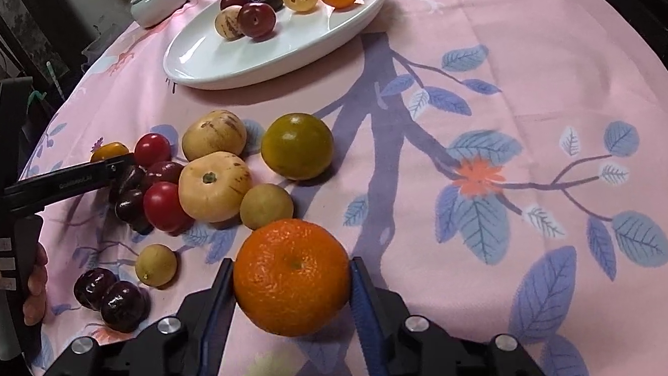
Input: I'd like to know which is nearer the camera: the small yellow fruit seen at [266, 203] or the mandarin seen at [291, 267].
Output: mandarin
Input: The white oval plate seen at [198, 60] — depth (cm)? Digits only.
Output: 31.5
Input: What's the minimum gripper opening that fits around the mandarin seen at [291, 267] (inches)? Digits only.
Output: 1.7
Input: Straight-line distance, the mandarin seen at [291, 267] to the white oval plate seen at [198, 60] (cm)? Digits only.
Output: 28.9
